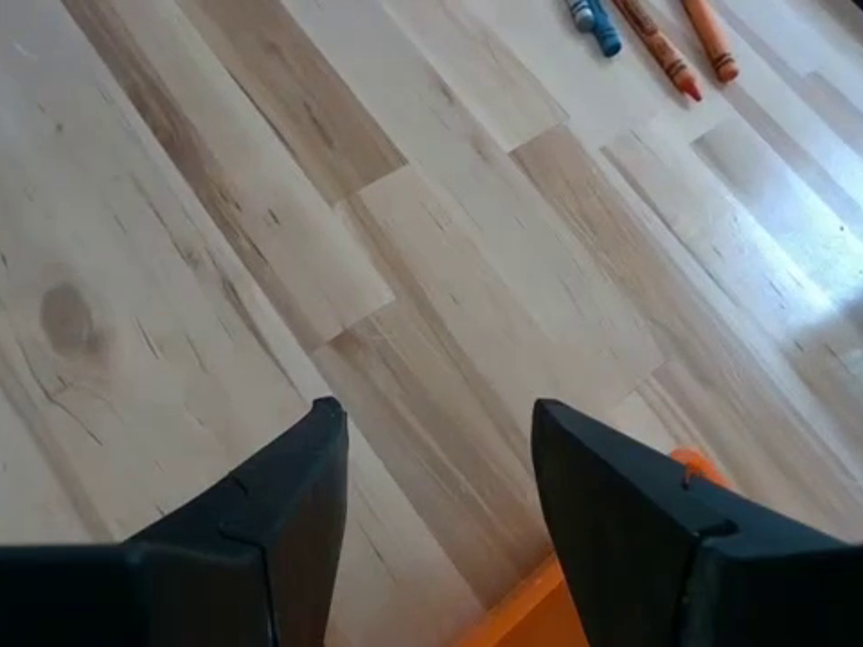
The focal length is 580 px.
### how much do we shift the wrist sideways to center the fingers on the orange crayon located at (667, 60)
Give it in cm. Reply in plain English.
13.4 centimeters right to line up with the orange crayon located at (667, 60).

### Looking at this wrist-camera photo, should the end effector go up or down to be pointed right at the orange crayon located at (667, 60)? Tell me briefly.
Looks like up.

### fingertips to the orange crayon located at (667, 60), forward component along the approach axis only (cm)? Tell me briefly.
About 24.3 centimeters.

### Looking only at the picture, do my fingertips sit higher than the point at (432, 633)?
Yes.

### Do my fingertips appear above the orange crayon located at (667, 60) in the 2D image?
No.

